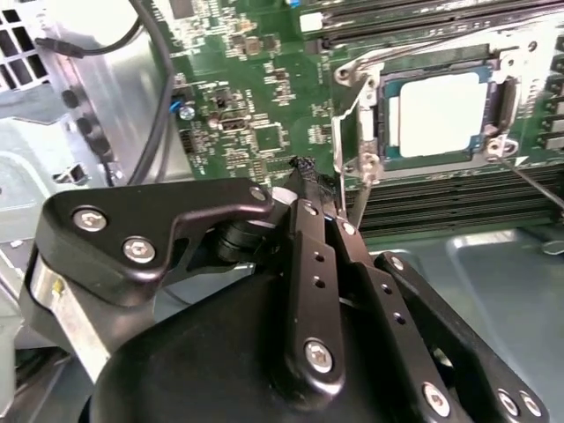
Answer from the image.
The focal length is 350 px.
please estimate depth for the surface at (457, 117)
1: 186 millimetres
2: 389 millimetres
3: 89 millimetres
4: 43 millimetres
1
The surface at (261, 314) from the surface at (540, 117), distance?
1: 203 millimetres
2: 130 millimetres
1
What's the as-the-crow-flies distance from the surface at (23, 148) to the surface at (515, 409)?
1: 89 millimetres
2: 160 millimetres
2
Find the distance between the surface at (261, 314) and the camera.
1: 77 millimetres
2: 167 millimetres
1
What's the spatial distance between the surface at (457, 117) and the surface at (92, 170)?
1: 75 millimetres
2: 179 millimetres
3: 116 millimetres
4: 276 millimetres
2
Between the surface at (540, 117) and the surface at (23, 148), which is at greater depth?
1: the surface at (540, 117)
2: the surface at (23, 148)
1
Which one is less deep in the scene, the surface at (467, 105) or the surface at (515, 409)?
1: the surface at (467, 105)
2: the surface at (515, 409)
2
